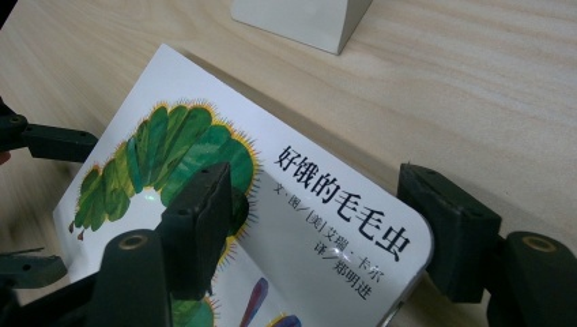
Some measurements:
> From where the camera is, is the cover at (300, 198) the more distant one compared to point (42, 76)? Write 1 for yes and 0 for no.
0
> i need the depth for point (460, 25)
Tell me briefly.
Looks like 0.121 m.
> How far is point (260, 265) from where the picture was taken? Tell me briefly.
It's roughly 0.093 m from the lens.
